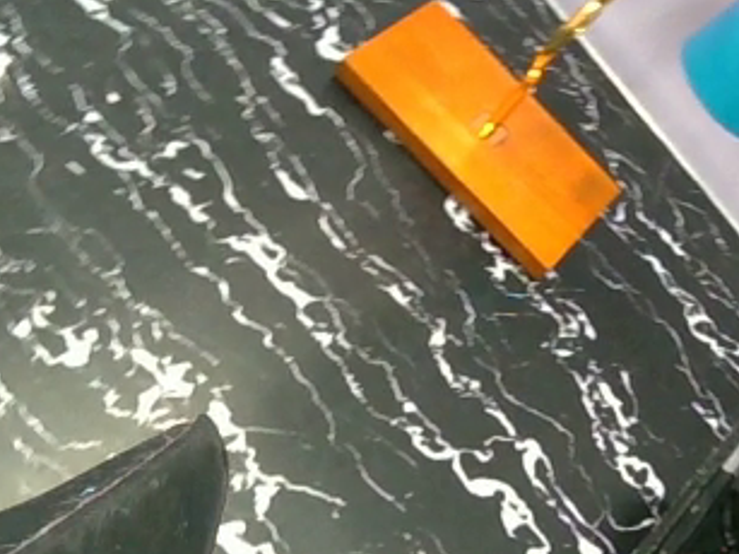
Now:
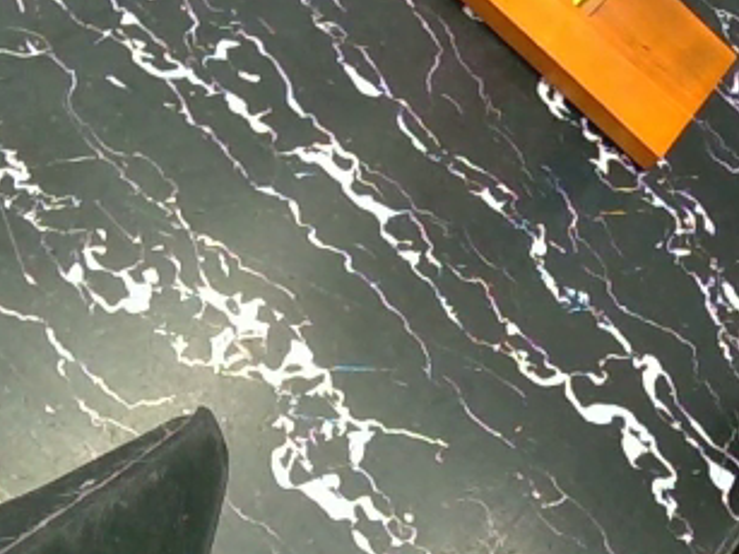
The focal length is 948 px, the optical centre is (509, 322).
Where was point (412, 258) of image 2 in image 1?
[325, 339]
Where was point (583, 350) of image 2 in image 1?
[472, 430]
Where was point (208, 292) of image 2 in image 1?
[140, 354]
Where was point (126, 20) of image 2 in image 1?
[89, 118]
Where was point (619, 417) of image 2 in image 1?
[500, 492]
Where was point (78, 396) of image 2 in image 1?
[14, 435]
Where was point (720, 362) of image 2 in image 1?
[594, 450]
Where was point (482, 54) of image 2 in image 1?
[399, 171]
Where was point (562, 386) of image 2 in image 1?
[450, 460]
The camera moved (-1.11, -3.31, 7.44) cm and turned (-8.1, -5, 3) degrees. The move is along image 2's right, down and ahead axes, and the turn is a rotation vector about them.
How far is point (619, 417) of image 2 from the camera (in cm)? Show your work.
In image 1: (500, 492)
Lens distortion: small
Without the rotation = (500, 492) rotated by (8.1, 5, -3) degrees = (588, 355)
Shift in y = 355 - 417 = -62 px
Pixels from centre = 355 - 322 = 33 px
Depth = (focal length · move down - pixels from centre · move ahead) / shift = (948 · (-3.31) - 33 · 7.44) / (-62) = (-3137.88 - 245.52) / (-62) = -3383.4 / (-62) = 54.6 cm
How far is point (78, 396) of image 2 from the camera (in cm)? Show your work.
In image 1: (14, 435)
Lens distortion: small
Without the rotation = (14, 435) rotated by (8.1, 5, -3) degrees = (121, 321)
Shift in y = 321 - 396 = -75 px
Pixels from centre = 321 - 322 = -1 px
Depth = (focal length · move down - pixels from centre · move ahead) / shift = (948 · (-3.31) - (-1) · 7.44) / (-75) = (-3137.88 - (-7.44)) / (-75) = -3130.44 / (-75) = 41.7 cm
